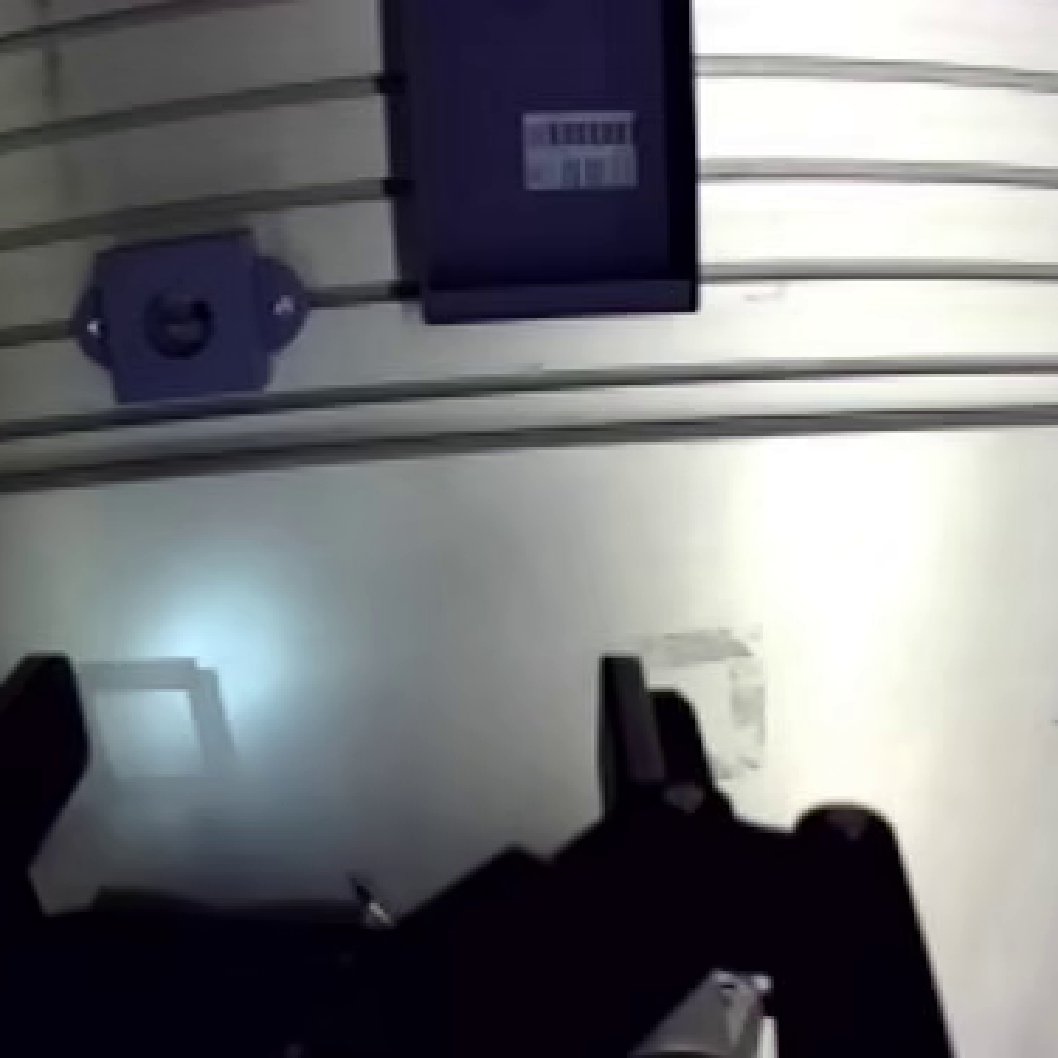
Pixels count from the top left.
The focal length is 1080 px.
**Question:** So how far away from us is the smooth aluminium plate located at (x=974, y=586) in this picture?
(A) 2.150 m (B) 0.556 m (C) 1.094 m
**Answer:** B

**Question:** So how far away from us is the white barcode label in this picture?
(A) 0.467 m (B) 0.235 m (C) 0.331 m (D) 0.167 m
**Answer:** A

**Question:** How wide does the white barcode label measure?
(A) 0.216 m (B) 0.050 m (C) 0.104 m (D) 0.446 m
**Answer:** B

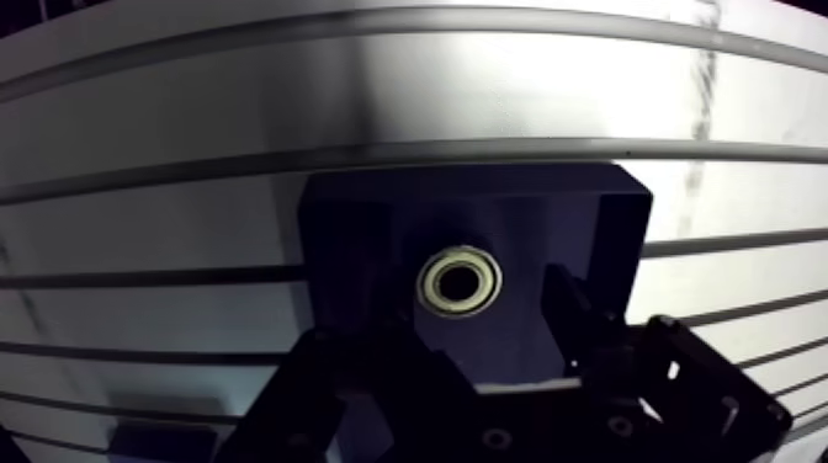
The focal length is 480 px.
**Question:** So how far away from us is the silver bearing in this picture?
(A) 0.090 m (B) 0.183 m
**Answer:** B

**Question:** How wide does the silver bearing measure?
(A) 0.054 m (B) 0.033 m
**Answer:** B

